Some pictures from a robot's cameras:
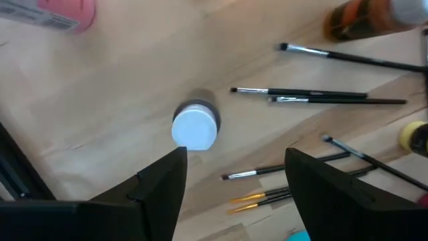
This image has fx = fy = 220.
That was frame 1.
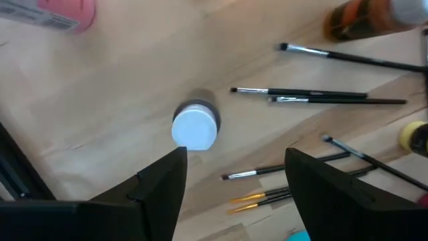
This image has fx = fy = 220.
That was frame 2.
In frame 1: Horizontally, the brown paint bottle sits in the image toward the right.
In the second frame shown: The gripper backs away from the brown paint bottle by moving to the left.
